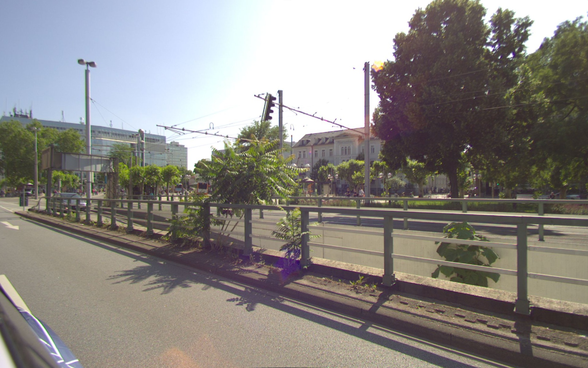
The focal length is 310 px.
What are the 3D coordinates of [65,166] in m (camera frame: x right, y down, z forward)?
(-15.06, -1.08, 20.51)

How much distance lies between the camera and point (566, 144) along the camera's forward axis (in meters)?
30.0

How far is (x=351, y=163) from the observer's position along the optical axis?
56180 mm

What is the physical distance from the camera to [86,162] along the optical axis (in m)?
21.8

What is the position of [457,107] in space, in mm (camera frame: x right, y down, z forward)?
(10269, -4502, 18672)

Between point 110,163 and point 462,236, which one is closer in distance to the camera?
point 462,236

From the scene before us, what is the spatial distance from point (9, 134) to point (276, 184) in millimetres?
89209

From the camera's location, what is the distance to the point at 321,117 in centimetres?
1717

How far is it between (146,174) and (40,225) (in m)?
32.7

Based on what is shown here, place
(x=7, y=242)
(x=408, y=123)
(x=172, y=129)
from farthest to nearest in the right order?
(x=408, y=123), (x=172, y=129), (x=7, y=242)

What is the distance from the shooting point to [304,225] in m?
10.7

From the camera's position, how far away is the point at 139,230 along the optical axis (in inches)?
384

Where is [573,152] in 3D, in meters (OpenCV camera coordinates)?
(22.91, -2.35, 24.64)

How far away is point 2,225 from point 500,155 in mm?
29603

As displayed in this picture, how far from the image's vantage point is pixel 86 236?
32.3 ft

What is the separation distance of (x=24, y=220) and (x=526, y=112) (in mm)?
29575

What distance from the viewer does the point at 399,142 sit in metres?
22.4

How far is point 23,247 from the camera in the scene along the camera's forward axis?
25.1 ft

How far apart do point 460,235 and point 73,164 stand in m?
23.5

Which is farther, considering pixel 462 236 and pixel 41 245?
pixel 41 245

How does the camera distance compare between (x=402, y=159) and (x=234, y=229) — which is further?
(x=402, y=159)

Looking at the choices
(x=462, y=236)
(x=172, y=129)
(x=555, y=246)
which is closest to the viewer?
(x=555, y=246)

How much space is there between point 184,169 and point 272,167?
44215mm
